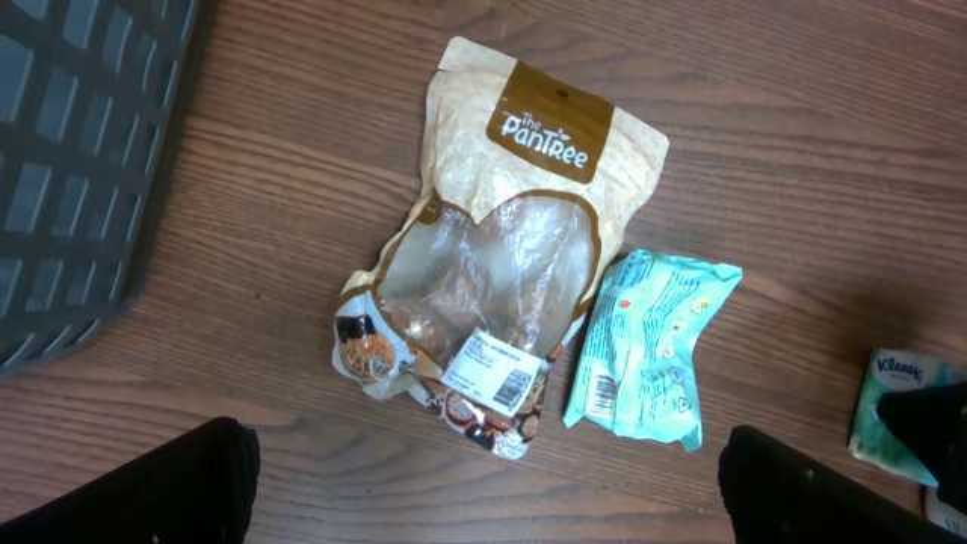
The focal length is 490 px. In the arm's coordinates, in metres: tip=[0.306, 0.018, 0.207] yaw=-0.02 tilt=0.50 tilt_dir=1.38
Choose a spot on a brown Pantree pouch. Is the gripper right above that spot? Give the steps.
Brown Pantree pouch: pixel (458, 318)
Where the gripper would land: (452, 345)
Offset right in the image ≈ 0.004 m
Offset up in the image ≈ 0.016 m
Image right, in the arm's axes = (cos(yaw), sin(yaw)) = (cos(-0.02), sin(-0.02)) = (1.000, -0.020)
Image up, in the arm's axes = (-sin(yaw), cos(yaw)) = (0.020, 1.000)
Move = offset right × image right + offset up × image up = 0.004 × (1.000, -0.020) + 0.016 × (0.020, 1.000) = (0.004, 0.016) m
Goal = tip + move = (0.306, 0.018) + (0.004, 0.016) = (0.310, 0.034) m
Length of the move = √(0.004² + 0.016²) = 0.016 m
Lined up (within 0.02 m)? 0.016 < 0.02, so yes
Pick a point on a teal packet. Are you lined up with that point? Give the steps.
Teal packet: pixel (662, 295)
Where the gripper would land: (452, 345)
Offset right in the image ≈ 0.122 m
Offset up in the image ≈ 0.030 m
Image right, in the arm's axes = (cos(yaw), sin(yaw)) = (cos(-0.02), sin(-0.02)) = (1.000, -0.020)
Image up, in the arm's axes = (-sin(yaw), cos(yaw)) = (0.020, 1.000)
Move = offset right × image right + offset up × image up = 0.122 × (1.000, -0.020) + 0.030 × (0.020, 1.000) = (0.123, 0.028) m
Goal = tip + move = (0.306, 0.018) + (0.123, 0.028) = (0.429, 0.046) m
Length of the move = √(0.123² + 0.028²) = 0.126 m
Lined up (within 0.02 m)? 0.126 ≥ 0.02, so no
